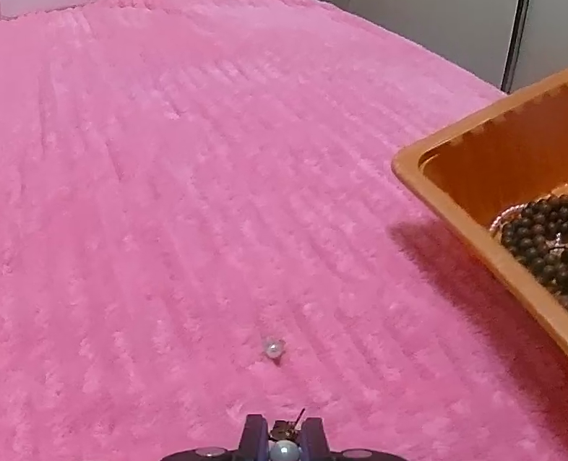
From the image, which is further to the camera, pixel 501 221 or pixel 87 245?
pixel 501 221

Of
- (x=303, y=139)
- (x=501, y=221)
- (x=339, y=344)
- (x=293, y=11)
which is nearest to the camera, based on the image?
(x=339, y=344)

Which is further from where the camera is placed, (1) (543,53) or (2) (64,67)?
(1) (543,53)

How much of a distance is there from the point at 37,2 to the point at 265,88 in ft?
1.91

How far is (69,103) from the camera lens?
0.44 meters

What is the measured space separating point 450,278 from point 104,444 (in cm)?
18.1

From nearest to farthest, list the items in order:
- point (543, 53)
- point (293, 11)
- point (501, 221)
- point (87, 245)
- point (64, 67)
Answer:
point (87, 245) → point (501, 221) → point (64, 67) → point (293, 11) → point (543, 53)

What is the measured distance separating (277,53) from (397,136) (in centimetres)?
22.0

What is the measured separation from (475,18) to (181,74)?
1.25 metres

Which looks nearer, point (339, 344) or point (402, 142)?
point (339, 344)

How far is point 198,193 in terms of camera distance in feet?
1.05

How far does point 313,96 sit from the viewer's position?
462mm

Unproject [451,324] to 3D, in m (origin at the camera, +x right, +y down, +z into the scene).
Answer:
(0.077, 0.042, 0.237)

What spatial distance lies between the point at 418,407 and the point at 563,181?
196 mm

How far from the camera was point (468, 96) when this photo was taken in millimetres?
504

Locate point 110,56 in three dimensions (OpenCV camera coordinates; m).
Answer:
(-0.189, -0.195, 0.555)

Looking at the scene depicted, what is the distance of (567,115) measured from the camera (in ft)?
0.96

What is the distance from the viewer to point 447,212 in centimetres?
24.0

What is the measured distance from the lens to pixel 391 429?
187 millimetres

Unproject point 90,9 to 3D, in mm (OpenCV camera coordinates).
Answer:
(-309, -365, 784)

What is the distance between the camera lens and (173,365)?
0.21 metres

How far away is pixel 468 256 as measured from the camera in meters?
0.28

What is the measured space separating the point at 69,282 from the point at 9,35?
606 millimetres
